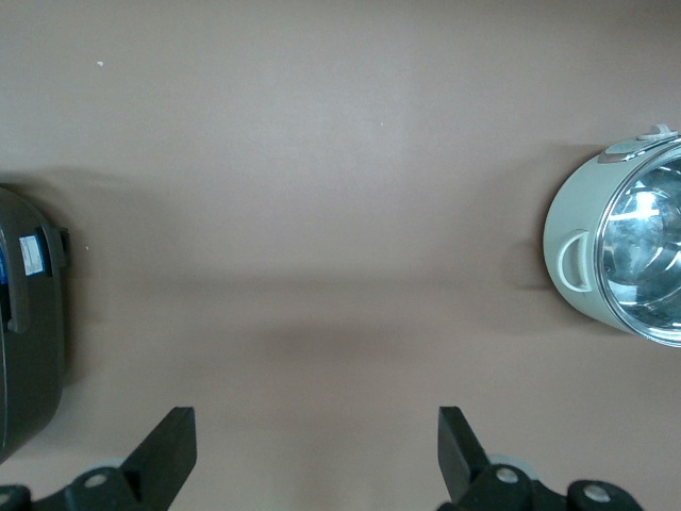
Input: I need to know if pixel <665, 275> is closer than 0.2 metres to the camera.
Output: nope
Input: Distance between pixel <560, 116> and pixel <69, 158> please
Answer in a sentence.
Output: My estimate is 0.669 metres.
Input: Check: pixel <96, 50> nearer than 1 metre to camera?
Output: yep
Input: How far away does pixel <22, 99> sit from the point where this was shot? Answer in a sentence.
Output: I'd say 0.534 metres.
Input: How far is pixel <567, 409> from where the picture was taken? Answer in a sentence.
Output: The camera is 0.637 metres from pixel <567, 409>.
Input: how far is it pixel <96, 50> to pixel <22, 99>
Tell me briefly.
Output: About 0.117 metres.
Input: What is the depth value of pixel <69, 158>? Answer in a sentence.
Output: The depth is 0.548 metres.
